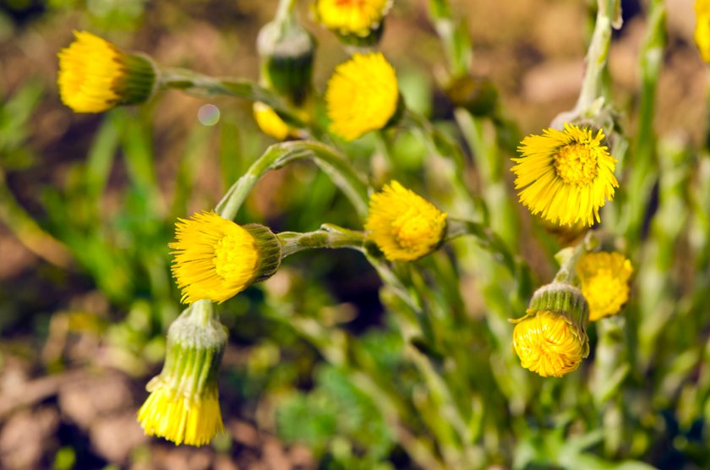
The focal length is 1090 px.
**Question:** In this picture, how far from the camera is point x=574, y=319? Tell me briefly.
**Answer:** Looking through the camera, point x=574, y=319 is about 20.9 cm away.

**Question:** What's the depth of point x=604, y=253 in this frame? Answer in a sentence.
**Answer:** From the look of it, point x=604, y=253 is 22.8 cm from the camera.

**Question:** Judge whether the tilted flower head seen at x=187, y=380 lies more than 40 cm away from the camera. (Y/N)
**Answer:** N

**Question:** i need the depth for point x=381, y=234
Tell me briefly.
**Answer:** Looking through the camera, point x=381, y=234 is about 21.7 cm away.

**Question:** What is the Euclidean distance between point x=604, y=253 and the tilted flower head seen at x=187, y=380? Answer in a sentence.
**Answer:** Measured point to point, point x=604, y=253 and the tilted flower head seen at x=187, y=380 are 9.1 cm apart.

